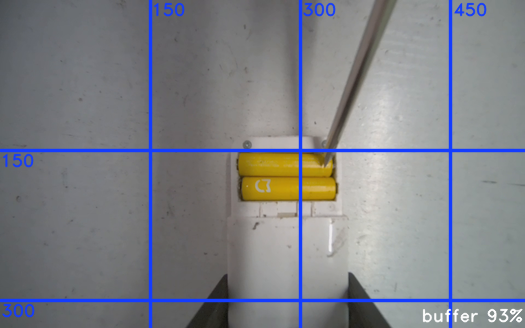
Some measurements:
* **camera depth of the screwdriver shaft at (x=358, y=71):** 0.05 metres
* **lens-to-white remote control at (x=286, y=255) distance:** 0.08 metres
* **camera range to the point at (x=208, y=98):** 0.10 metres
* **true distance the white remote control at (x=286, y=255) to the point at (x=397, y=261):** 0.06 metres
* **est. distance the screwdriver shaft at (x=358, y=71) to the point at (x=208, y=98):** 0.08 metres
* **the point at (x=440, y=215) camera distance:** 0.09 metres
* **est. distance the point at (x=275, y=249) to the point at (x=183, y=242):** 0.06 metres
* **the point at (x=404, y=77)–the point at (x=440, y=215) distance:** 0.07 metres
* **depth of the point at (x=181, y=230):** 0.10 metres
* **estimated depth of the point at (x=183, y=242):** 0.10 metres
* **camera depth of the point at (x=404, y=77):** 0.10 metres
